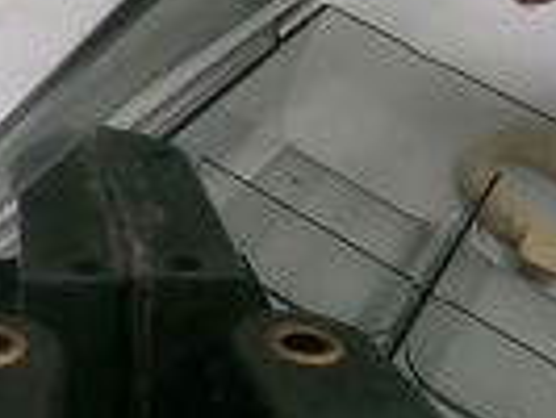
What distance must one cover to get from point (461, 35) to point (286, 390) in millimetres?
324

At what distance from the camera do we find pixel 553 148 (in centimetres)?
25.3

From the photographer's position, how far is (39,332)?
77 mm

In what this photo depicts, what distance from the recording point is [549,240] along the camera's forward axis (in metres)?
0.278

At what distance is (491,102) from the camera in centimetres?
25.0

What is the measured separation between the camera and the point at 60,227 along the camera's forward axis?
0.304 feet

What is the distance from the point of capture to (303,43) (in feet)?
0.832

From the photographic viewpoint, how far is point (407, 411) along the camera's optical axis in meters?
0.073

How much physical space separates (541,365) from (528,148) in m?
0.055

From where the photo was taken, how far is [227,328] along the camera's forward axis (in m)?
0.088

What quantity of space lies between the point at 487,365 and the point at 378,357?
0.166 metres

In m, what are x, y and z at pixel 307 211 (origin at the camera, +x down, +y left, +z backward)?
(0.001, -0.007, -0.262)

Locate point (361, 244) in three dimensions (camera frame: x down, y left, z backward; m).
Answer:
(0.010, -0.021, -0.259)

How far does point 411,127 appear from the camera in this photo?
0.863 ft

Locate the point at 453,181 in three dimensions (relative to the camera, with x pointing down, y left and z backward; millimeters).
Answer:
(-7, -46, -271)

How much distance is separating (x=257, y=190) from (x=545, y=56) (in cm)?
17.7
